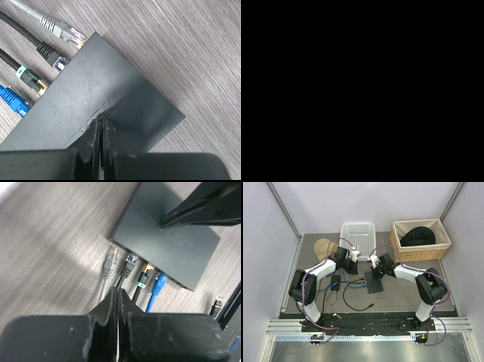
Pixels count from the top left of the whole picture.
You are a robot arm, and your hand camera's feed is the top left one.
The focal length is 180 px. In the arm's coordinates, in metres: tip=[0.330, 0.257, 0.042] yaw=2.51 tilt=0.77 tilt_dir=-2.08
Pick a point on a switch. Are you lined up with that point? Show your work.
Switch: at (95, 90)
Spot straight below the gripper: (102, 125)
Offset right in the picture ~ -0.005 m
Offset up in the picture ~ 0.029 m
Picture right, in the arm's axes = (cos(yaw), sin(yaw)) = (cos(2.51), sin(2.51)) = (-0.807, 0.590)
Picture up, in the arm's axes = (-sin(yaw), cos(yaw)) = (-0.590, -0.807)
Move = offset right * picture right + offset up * picture up = -0.005 * (-0.807, 0.590) + 0.029 * (-0.590, -0.807) = (-0.013, -0.026) m
Goal = tip + move = (0.330, 0.257) + (-0.013, -0.026) = (0.317, 0.231) m
Distance to move = sqrt((-0.013)**2 + (-0.026)**2) = 0.029 m
Lined up (within 0.02 m)? 0.029 >= 0.02, so no
